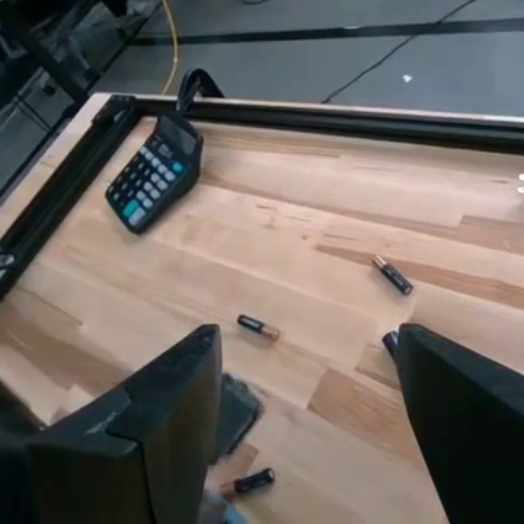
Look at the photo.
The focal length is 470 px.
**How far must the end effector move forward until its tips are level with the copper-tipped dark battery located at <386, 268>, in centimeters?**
About 27.7 centimeters.

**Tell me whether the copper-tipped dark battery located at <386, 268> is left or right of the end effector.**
Right.

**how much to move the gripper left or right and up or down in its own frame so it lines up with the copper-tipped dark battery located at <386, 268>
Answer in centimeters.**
Right: 8.7 centimeters, down: 8.9 centimeters.

